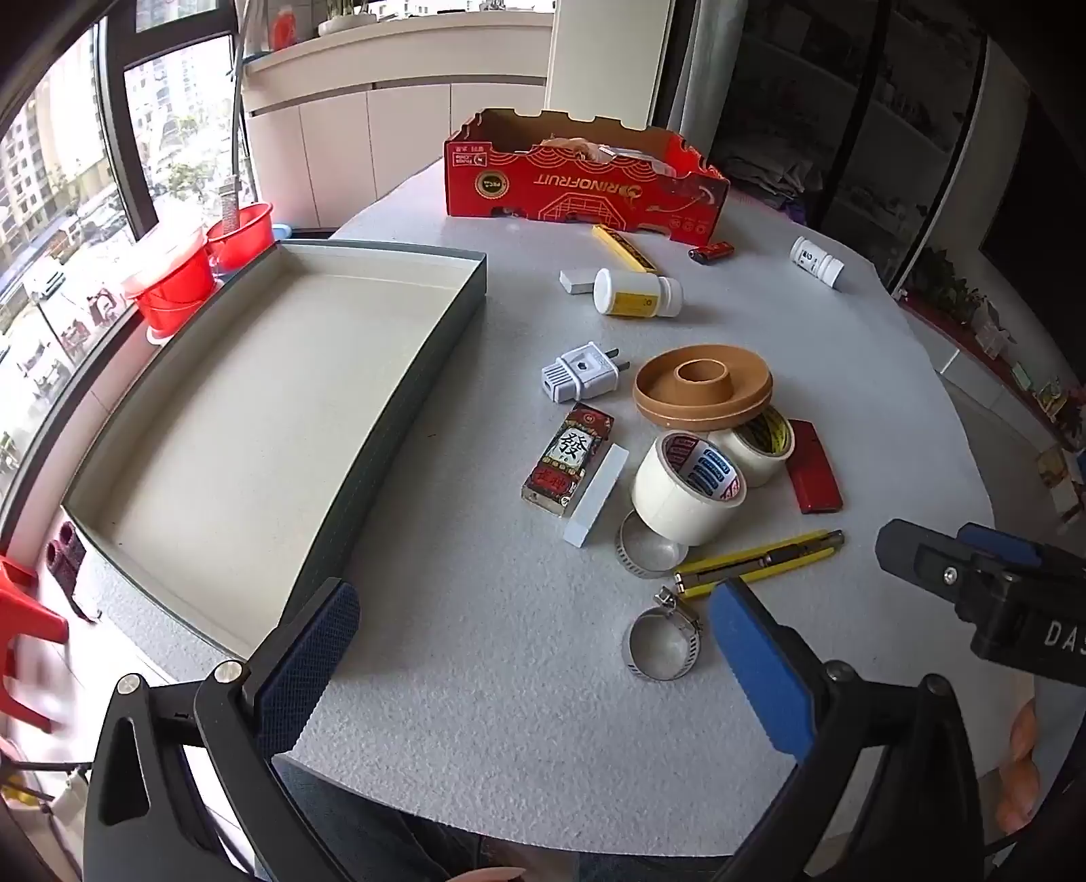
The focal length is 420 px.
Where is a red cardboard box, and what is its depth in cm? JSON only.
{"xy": [499, 169], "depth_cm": 33.7}
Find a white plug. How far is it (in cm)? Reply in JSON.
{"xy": [586, 372], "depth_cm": 24.1}
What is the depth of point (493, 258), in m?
0.336
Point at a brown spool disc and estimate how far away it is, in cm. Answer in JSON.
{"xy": [706, 387], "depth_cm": 21.2}
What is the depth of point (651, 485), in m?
0.183
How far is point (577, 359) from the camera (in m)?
0.247
